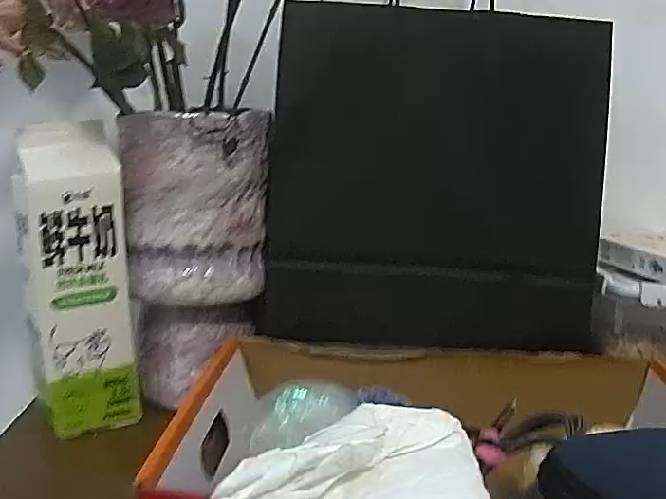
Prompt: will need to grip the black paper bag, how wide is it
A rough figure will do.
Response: Somewhere near 247 mm.

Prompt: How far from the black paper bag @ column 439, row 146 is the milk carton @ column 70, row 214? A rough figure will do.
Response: ~271 mm

